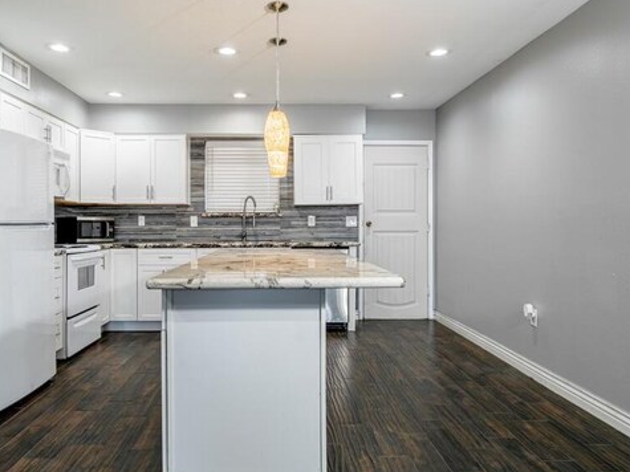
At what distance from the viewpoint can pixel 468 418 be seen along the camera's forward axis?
8.06 ft

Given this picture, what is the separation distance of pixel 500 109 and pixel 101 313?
4.12 metres

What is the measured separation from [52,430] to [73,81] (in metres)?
3.09

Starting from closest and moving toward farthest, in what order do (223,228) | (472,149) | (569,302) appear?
1. (569,302)
2. (472,149)
3. (223,228)

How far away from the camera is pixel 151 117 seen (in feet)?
15.2

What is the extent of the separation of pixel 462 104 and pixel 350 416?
3334mm

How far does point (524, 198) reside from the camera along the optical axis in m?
3.27

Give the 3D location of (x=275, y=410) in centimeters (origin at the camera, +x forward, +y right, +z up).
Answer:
(165, -16, -68)

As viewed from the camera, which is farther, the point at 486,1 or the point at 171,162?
the point at 171,162

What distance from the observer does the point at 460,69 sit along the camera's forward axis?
3784mm

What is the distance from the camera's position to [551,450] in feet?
6.98

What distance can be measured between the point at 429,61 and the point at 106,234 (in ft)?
12.2

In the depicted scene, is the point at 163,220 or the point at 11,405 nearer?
the point at 11,405

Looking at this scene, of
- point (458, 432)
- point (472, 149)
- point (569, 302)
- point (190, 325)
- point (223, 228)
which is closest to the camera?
point (190, 325)

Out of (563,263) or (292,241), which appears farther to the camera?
(292,241)

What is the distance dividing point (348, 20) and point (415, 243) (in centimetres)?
291

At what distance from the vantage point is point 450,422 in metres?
2.40

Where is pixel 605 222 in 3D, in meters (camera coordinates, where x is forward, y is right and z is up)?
(2.49, 1.64, 0.08)

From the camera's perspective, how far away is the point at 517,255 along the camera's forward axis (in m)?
3.35

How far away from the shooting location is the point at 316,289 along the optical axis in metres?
1.62

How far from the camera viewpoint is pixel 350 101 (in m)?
4.67

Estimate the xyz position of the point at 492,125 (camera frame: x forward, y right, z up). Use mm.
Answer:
(3766, 1536, 961)

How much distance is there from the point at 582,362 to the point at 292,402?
1978 millimetres
